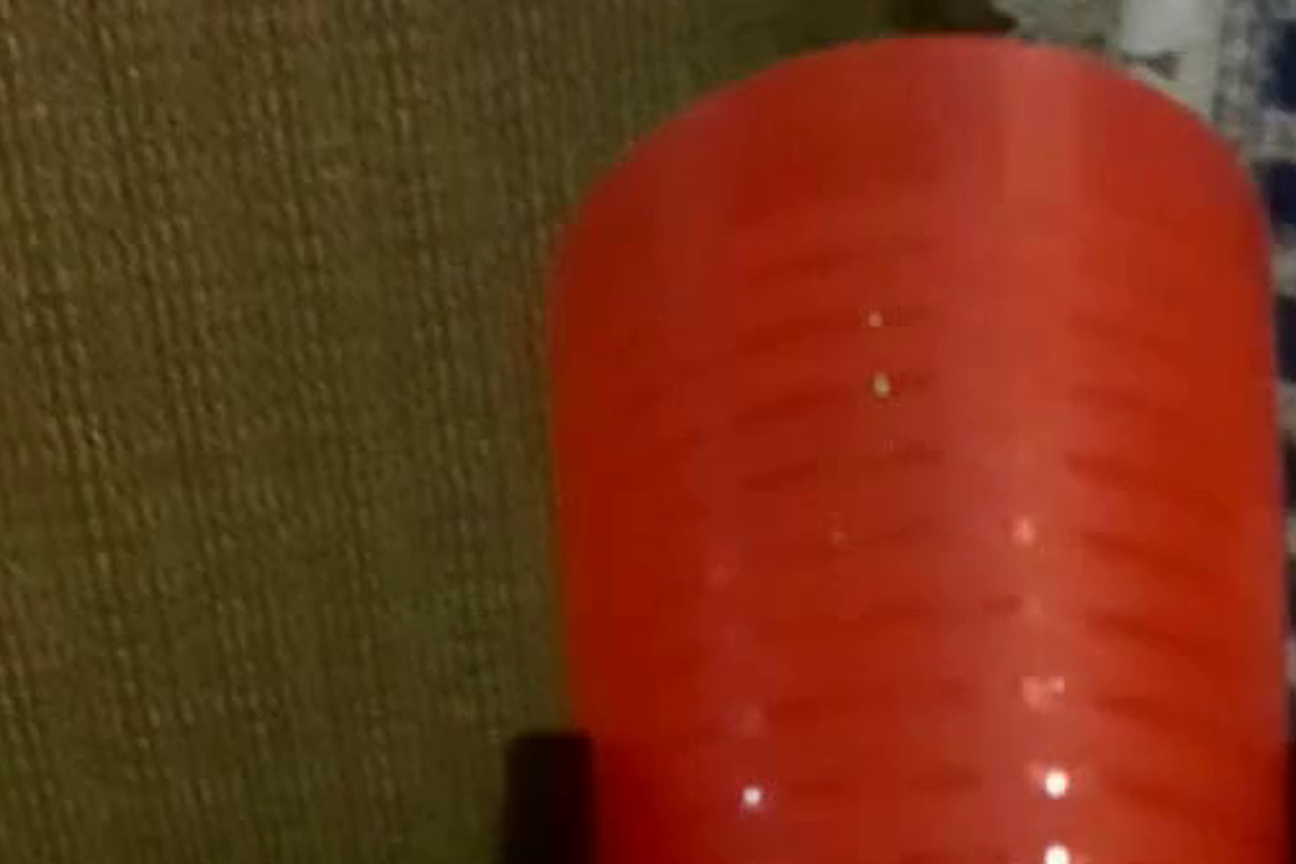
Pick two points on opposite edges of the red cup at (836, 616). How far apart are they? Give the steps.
Real size ≈ 6.1 cm
Edge pixels: (569, 632), (1283, 591)
Size in pixels = √((1283 - 569)² + (632 - 591)²) = 715 px
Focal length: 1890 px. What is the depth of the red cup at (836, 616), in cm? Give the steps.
Depth = focal length × real size / size in pixels = 1890 × 6.1 / 715 = 16.1 cm
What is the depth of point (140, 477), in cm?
39.1
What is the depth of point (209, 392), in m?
0.389
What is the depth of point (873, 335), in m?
0.150
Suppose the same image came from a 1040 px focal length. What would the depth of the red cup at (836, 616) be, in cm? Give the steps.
Depth = focal length × real size / size in pixels = 1040 × 6.1 / 715 = 8.9 cm
